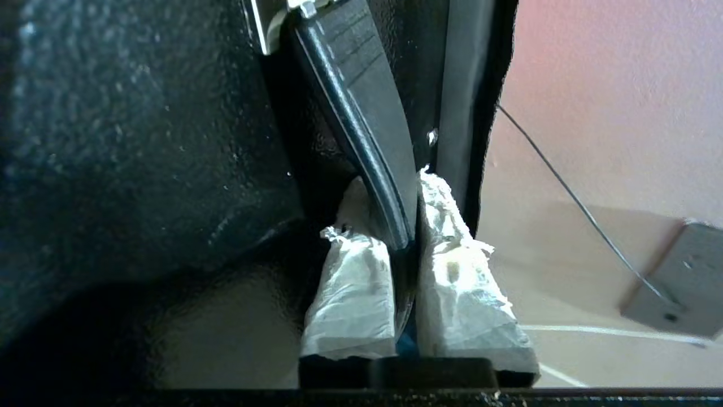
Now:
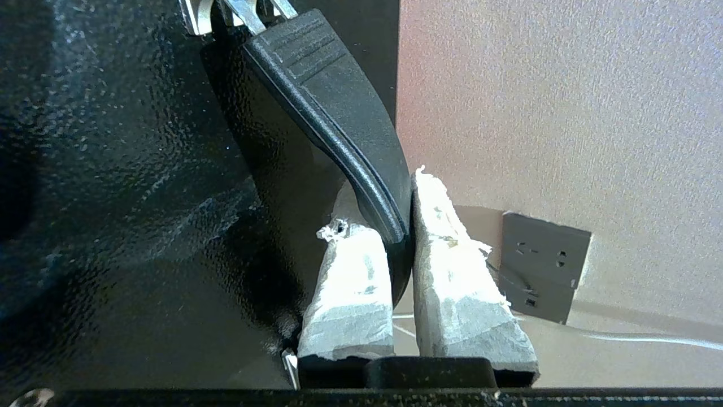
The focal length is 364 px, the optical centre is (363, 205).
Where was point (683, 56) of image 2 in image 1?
out of view
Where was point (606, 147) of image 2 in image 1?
out of view
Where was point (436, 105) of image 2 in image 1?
out of view
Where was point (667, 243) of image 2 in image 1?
out of view
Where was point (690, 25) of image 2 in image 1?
out of view
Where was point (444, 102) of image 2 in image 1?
out of view
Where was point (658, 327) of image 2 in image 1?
out of view
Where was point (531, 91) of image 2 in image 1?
out of view
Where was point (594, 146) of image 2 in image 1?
out of view
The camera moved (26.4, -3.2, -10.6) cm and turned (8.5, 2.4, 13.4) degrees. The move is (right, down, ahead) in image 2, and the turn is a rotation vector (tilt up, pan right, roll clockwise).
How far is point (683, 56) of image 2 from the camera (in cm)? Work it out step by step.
Match in image 1: out of view, so can't triangulate
Estimated depth: about 26.6 cm
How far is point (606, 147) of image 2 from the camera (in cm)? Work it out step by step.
Match in image 1: out of view, so can't triangulate
Estimated depth: about 32.4 cm
